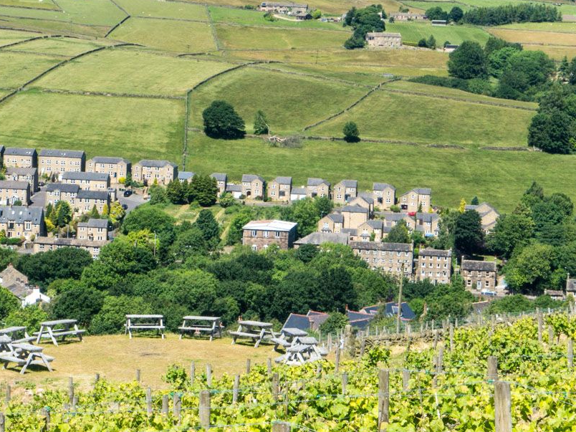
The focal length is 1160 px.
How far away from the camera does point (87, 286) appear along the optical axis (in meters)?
70.1

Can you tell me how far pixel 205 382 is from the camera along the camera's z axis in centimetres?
2499

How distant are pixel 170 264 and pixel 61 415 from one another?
61.0m

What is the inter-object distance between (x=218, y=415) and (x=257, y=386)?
4.65m

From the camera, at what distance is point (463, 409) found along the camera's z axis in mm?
14211

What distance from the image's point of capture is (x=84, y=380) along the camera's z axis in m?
32.9

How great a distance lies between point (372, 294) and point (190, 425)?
58.9 m

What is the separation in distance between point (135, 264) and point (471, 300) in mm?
21734

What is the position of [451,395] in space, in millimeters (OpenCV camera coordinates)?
(2066, 2257, 14598)

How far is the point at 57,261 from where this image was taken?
261ft

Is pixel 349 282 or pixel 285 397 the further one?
pixel 349 282

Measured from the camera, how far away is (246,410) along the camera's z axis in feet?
59.2

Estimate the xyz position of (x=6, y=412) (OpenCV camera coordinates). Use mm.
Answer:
(-5746, 4018, 24717)

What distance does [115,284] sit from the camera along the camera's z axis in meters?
72.1

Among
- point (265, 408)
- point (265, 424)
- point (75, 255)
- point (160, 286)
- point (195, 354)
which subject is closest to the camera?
point (265, 424)

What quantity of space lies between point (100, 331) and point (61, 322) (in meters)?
20.2

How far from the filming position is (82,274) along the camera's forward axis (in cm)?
7695

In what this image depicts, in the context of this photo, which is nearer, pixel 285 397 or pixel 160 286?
pixel 285 397

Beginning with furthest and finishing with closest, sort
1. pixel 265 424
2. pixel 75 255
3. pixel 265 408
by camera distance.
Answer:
pixel 75 255 → pixel 265 408 → pixel 265 424

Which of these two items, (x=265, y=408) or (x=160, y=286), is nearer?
(x=265, y=408)

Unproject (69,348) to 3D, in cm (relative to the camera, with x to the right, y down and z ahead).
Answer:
(-690, 420, 3797)

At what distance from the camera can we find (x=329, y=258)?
79.3 metres

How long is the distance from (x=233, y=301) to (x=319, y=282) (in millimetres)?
5987
